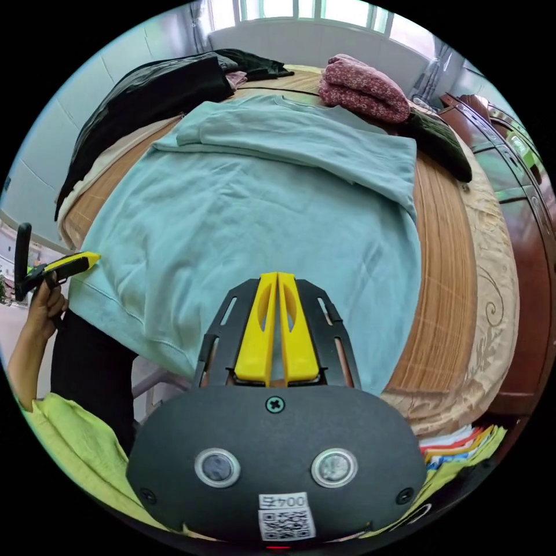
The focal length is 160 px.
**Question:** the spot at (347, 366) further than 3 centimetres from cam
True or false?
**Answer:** True.

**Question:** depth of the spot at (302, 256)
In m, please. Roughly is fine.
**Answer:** About 0.20 metres.

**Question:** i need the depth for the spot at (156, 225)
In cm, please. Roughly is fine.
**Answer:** About 21 centimetres.

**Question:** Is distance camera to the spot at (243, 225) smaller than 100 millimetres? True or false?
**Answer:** False.

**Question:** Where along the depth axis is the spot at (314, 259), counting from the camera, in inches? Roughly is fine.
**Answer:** About 8 inches.

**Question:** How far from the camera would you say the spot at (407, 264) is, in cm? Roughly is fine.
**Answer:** About 19 centimetres.

